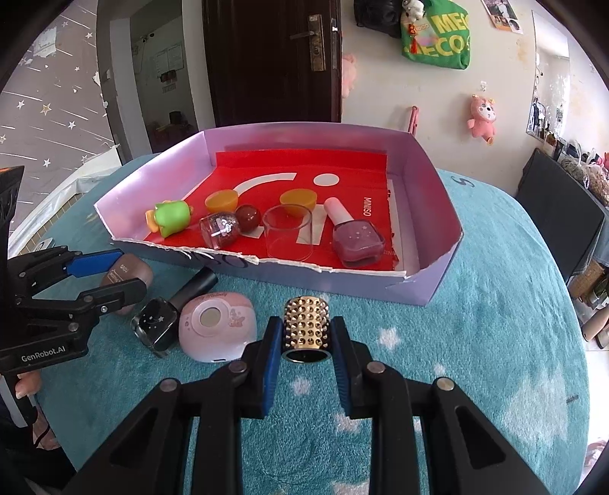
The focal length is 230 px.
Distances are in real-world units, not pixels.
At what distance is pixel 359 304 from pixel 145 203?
26.5 cm

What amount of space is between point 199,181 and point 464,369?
377mm

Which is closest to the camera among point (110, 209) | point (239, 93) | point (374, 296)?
point (374, 296)

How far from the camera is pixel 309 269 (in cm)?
13.3

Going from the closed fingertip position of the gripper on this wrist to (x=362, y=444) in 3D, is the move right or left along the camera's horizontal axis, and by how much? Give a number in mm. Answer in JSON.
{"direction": "right", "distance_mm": 29}

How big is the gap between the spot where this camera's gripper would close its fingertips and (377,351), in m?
0.046

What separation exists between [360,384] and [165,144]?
473.0 centimetres

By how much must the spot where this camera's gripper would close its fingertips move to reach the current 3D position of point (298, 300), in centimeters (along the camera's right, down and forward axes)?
(-0.5, -1.8, -0.9)

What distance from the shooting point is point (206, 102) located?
3.626 ft

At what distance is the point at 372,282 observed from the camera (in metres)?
0.133

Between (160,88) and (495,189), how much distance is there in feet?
16.489

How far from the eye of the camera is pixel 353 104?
37.87 inches

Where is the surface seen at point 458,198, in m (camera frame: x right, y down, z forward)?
(0.207, -0.089, 0.257)

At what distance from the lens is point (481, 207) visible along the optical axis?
244 mm

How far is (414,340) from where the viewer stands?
0.134 m

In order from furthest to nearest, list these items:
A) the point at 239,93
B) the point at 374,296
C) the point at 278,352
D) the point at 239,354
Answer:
the point at 239,93 → the point at 374,296 → the point at 239,354 → the point at 278,352

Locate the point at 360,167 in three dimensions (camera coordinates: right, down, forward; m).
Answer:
(0.073, -0.128, 0.286)

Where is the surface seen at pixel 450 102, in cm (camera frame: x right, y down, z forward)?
(70.7, -78.8, 76.7)

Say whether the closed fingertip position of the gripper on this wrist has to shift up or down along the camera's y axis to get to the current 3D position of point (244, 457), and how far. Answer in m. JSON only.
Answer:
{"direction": "down", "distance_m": 0.066}

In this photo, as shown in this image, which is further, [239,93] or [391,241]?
[239,93]

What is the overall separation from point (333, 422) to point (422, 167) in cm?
22.0

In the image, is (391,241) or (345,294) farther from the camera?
(391,241)

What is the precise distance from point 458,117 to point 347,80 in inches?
22.70

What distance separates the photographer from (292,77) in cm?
73.0

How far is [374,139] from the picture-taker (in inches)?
10.28

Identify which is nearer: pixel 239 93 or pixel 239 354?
pixel 239 354

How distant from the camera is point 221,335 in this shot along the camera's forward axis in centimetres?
12.0
